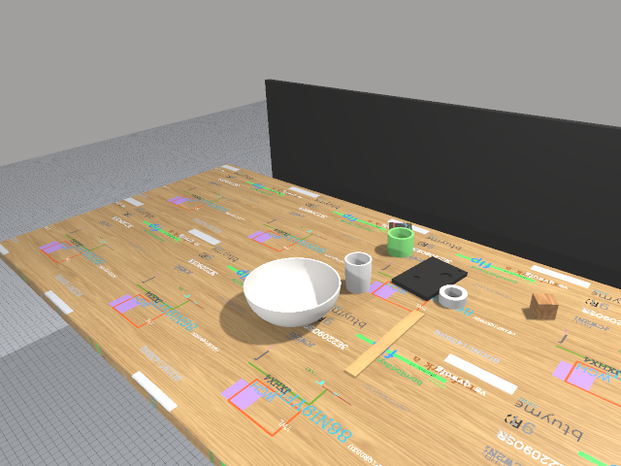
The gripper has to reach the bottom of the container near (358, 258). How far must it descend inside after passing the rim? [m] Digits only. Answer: 0.058
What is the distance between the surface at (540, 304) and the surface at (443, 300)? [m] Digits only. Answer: 0.160
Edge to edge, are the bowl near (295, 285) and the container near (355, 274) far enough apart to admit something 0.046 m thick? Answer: no
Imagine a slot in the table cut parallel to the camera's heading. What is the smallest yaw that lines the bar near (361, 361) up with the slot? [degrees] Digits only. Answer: 44
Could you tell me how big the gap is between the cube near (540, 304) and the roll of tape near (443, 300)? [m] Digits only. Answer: 0.108
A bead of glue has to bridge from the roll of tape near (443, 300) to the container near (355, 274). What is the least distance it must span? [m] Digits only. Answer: 0.129
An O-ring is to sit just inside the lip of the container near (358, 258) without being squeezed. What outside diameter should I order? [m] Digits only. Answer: 0.044
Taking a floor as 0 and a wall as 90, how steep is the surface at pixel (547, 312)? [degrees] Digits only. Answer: 90
